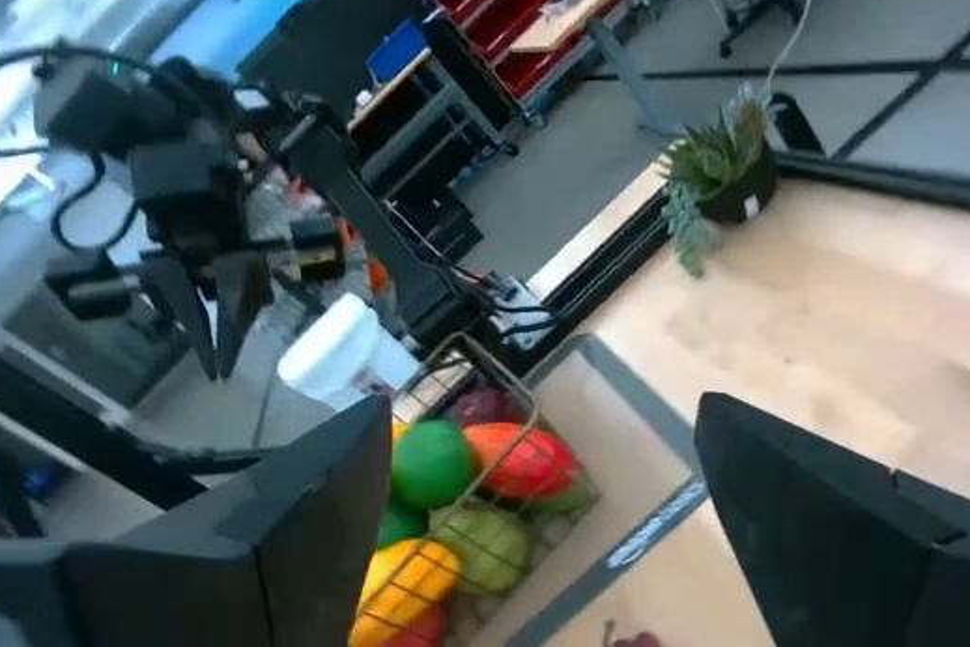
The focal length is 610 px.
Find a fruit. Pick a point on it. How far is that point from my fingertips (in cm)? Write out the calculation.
Where the fingertips would meet: at (542, 417), depth ≈ 10.9 cm
Fruit: at (434, 466), depth ≈ 46.9 cm
Ahead = object depth - fingertip depth = 46.9 - 10.9 = 36.0 cm
Right of the fingertips ≈ -4.9 cm
Down from the fingertips ≈ 9.9 cm
Straight-line distance = √(ahead² + right² + down²) = √(36.0² + (-4.9)² + 9.9²) = 37.7 cm
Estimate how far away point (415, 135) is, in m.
4.125
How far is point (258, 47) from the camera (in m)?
4.122
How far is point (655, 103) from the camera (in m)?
2.804
